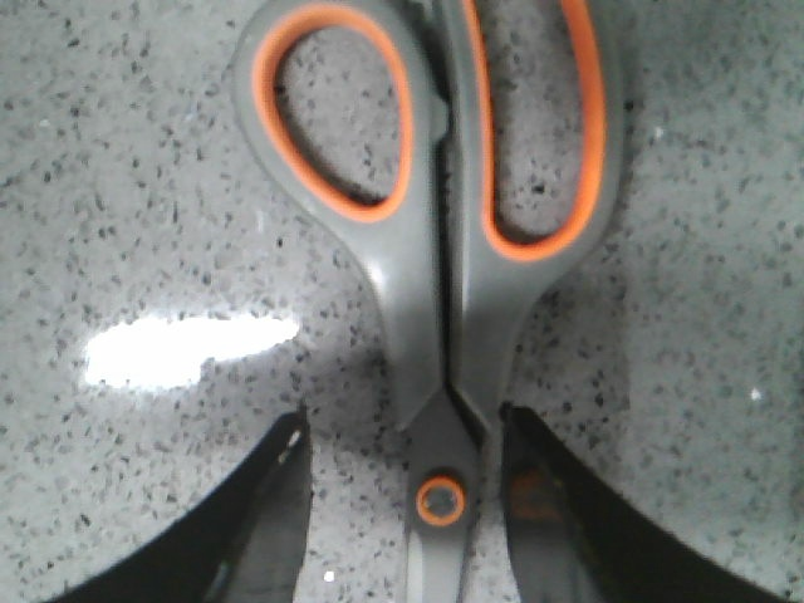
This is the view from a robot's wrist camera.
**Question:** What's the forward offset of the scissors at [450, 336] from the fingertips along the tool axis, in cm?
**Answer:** 2.4 centimeters.

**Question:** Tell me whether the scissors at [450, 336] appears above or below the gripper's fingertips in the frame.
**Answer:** Above.

